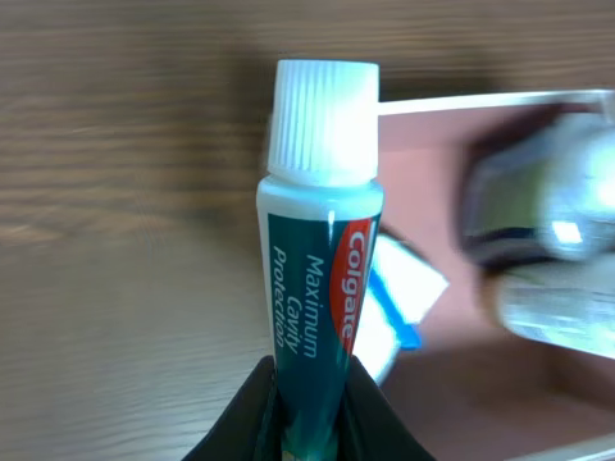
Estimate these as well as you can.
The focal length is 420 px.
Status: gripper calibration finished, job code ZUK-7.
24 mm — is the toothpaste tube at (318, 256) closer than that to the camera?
nope
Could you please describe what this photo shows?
A Colgate Maximum Cavity Protection tube with a white cap is held upright close to the camera, with dark gripper fingers at the bottom edge. Behind it, out of focus, are a brown wooden surface and a pinkish container holding several items.
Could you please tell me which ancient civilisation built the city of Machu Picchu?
Machu Picchu was built by the Inca civilisation.
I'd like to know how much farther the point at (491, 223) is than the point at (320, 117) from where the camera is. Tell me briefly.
199 mm farther.
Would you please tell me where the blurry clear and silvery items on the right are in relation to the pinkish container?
The blurry clear and silvery items are in the pinkish container.
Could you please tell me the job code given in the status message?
The job code is ZUK-7.
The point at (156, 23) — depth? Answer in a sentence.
I'd say 288 mm.
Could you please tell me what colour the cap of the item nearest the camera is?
White
